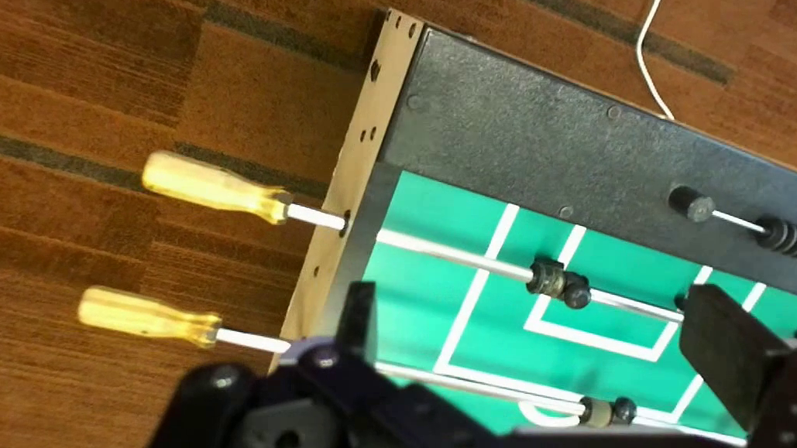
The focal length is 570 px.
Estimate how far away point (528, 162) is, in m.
0.50
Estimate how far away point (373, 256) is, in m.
0.64
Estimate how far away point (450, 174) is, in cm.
49.8
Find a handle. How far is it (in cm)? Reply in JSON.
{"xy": [184, 178], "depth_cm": 48.6}
